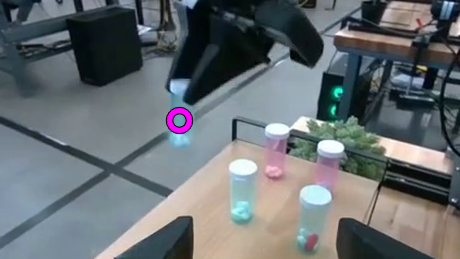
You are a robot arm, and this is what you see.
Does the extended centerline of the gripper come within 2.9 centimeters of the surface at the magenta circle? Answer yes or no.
No.

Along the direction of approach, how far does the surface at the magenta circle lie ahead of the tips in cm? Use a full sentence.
In the pointing direction, the distance still to close between the jaws and the surface at the magenta circle is 23.4 centimeters.

